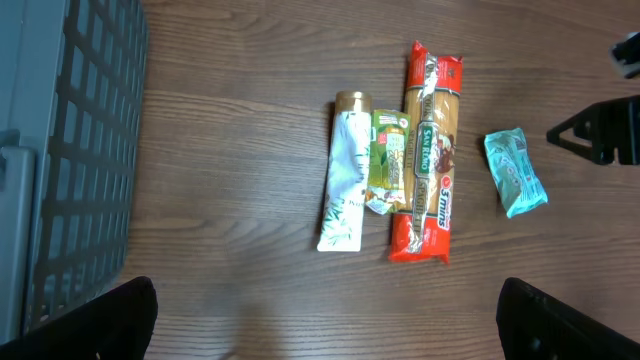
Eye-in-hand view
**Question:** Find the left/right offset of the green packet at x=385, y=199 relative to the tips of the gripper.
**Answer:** 8.4 centimeters right

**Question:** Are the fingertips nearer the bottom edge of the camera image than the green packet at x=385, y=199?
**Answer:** yes

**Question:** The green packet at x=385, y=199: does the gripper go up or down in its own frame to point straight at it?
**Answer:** down

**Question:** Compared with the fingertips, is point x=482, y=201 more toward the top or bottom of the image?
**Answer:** top

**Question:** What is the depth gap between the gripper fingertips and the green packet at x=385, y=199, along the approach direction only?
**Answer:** around 30.3 centimeters

